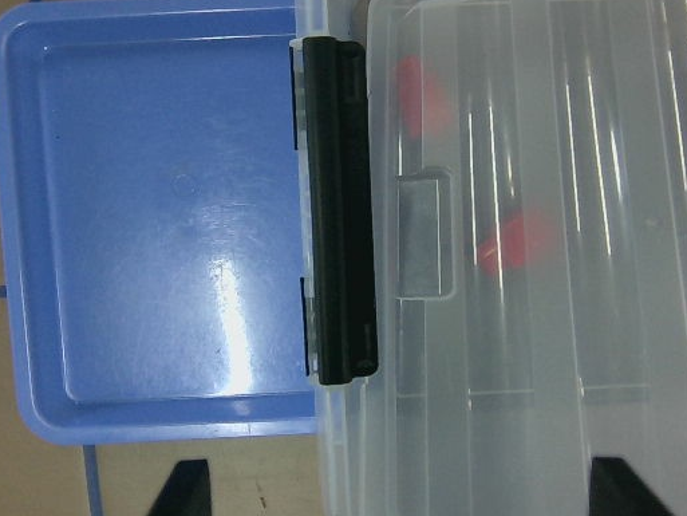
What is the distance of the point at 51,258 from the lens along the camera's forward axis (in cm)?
49.5

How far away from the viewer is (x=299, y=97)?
0.323 metres

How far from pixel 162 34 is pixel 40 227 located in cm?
17.8

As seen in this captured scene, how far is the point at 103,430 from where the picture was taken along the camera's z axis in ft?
1.602

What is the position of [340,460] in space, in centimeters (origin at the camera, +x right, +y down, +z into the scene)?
(-0.1, 10.8, 33.5)

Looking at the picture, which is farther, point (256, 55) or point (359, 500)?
point (256, 55)

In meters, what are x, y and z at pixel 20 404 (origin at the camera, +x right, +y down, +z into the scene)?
(-0.247, 0.112, 0.483)

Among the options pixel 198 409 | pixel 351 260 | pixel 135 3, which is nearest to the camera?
pixel 351 260

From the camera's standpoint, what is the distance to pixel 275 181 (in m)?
0.488

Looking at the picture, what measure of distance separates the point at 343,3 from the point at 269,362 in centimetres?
28.2

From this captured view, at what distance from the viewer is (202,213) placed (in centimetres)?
49.2

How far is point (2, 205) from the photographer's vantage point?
471mm

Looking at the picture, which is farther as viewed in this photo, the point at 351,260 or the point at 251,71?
the point at 251,71

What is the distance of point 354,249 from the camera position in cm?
32.5

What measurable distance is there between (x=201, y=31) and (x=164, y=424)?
305mm

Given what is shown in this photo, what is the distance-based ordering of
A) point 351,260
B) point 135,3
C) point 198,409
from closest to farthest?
1. point 351,260
2. point 135,3
3. point 198,409

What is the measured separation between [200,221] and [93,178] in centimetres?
9.1

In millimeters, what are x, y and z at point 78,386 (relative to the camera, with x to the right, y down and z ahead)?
(-214, 104, 508)

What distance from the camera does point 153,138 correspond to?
0.487 metres

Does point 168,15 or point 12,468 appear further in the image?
point 12,468

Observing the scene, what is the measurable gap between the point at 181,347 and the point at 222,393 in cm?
5.0

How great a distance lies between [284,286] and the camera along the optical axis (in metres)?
0.496

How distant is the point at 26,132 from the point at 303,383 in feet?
0.955
